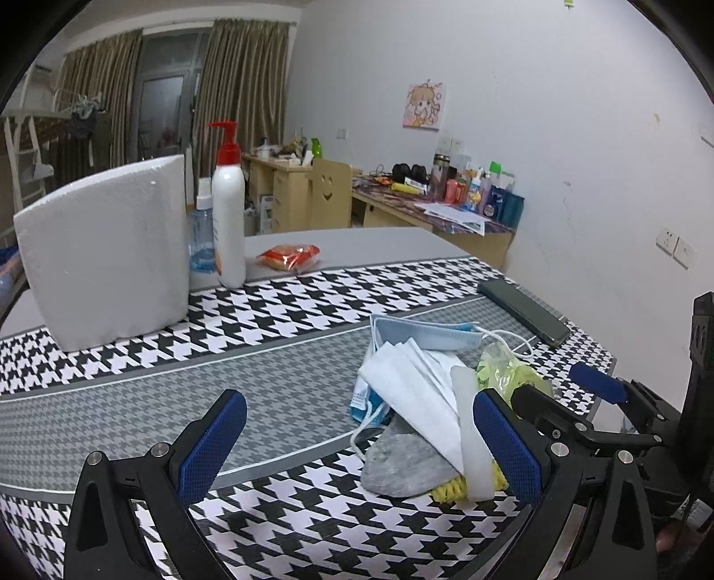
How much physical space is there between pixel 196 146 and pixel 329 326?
3.60 metres

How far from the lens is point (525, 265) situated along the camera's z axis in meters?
1.02

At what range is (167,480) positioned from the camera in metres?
0.05

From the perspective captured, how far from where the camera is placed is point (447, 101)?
1077 millimetres

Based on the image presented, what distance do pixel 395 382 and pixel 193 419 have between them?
14.8 centimetres

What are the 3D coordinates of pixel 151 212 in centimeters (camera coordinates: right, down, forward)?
(-16.5, -7.8, 16.1)

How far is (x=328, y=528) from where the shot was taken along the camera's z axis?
0.12 meters

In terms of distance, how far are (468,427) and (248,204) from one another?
2.53m

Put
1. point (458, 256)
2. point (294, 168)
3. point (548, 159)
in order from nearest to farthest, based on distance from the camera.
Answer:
point (458, 256)
point (548, 159)
point (294, 168)

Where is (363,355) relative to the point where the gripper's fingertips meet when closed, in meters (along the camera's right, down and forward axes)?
(0.004, 0.006, 0.121)

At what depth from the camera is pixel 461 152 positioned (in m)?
1.13

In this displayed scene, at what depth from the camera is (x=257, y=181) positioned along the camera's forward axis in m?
2.25

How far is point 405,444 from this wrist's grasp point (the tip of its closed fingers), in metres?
0.06

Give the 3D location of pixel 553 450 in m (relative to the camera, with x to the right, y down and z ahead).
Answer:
(0.060, 0.043, 0.061)

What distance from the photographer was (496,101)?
0.87 meters

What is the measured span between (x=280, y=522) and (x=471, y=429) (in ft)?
0.44

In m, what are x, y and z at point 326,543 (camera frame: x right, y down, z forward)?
(-0.018, 0.131, 0.113)

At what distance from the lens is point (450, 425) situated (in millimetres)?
164

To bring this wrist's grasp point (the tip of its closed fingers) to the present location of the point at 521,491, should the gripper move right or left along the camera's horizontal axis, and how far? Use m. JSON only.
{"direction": "right", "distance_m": 0.052}

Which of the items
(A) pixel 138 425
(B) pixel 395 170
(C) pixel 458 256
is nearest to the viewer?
(A) pixel 138 425

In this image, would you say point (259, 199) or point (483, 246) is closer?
point (483, 246)

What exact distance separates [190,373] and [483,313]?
13.88 inches

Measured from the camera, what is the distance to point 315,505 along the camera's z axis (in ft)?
0.44

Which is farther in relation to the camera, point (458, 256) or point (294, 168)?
point (294, 168)

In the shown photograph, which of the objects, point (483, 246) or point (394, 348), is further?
point (483, 246)

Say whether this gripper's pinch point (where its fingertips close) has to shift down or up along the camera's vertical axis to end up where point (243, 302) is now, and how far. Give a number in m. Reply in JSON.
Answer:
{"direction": "up", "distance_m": 0.044}

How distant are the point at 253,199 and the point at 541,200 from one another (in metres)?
2.46
